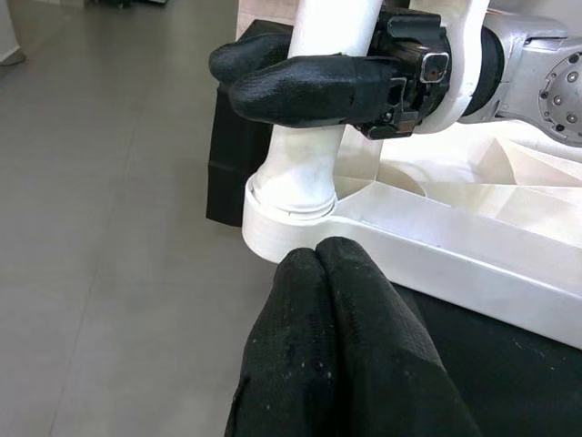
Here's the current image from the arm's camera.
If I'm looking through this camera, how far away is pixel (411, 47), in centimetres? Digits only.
14.3
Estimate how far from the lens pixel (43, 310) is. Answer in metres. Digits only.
0.852
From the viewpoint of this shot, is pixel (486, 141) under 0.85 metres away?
yes
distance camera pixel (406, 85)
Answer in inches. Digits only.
5.7
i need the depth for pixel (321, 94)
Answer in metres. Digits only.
0.125
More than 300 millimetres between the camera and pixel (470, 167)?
yes
